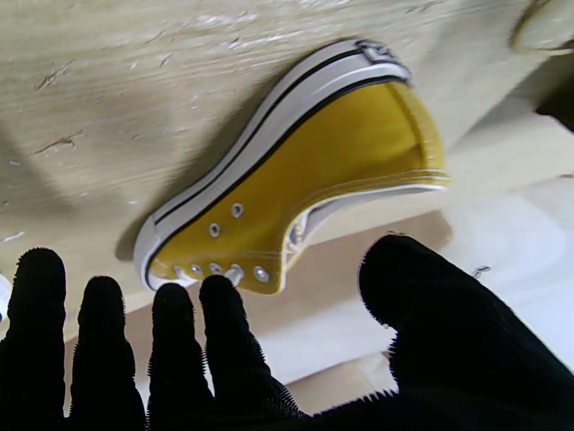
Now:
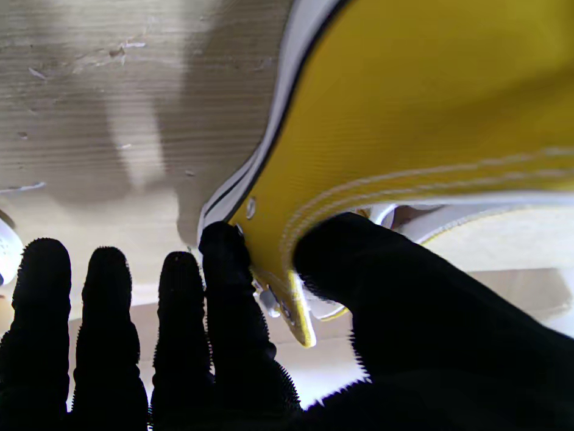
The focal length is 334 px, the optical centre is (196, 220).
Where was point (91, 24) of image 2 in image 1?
[49, 130]
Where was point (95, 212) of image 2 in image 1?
[67, 246]
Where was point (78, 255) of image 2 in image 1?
hidden
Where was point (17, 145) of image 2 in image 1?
[1, 209]
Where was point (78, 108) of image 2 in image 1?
[45, 177]
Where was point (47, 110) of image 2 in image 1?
[23, 182]
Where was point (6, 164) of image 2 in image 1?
out of view
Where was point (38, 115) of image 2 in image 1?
[16, 187]
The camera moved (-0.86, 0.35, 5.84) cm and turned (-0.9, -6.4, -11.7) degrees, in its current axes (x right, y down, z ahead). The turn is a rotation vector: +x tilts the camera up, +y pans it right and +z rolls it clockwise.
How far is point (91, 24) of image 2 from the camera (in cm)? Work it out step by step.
Same point in image 1: (49, 130)
Lens distortion: small
With the camera's turn undone = (49, 130) rotated by (0.9, 6.4, 11.7) degrees = (112, 105)
Shift in y = 105 - 24 = 81 px
Pixels from centre = 105 - 220 = -115 px
Depth = (focal length * move down - pixels from centre * move ahead) / shift = (334 * 0.35 - (-115) * 5.84) / 81 = (116.9 - (-671.6)) / 81 = 788.5 / 81 = 9.7 cm
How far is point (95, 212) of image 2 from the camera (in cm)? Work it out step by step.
Same point in image 1: (67, 246)
Lens distortion: small
With the camera's turn undone = (67, 246) rotated by (0.9, 6.4, 11.7) degrees = (106, 218)
Shift in x = 106 - 95 = 11 px
Pixels from centre = 106 - 196 = -90 px
Depth = (focal length * move right - pixels from centre * move ahead) / shift = (334 * (-0.86) - (-90) * 5.84) / 11 = (-287.24 - (-525.6)) / 11 = 238.36 / 11 = 21.7 cm
